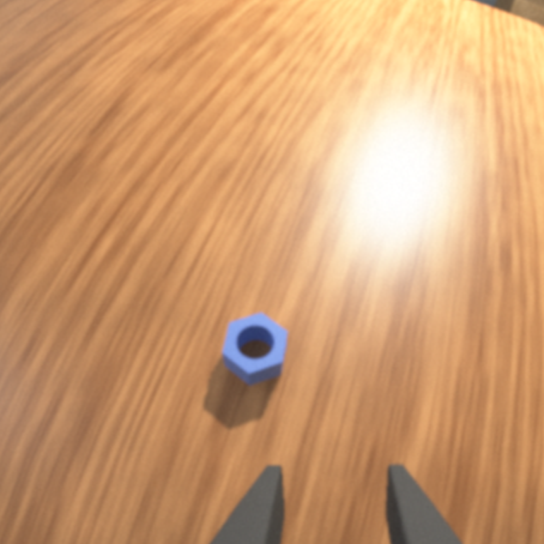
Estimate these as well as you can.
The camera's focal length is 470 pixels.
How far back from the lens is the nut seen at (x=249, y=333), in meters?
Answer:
approx. 0.21 meters
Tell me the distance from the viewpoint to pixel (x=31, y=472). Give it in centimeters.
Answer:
approx. 17 centimeters
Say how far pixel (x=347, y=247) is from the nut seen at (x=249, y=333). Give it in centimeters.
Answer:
approx. 7 centimeters
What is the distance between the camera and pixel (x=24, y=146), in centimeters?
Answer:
approx. 30 centimeters
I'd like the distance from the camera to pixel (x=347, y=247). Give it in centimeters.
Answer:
approx. 25 centimeters
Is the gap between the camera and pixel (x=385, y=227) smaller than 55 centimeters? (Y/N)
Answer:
Y
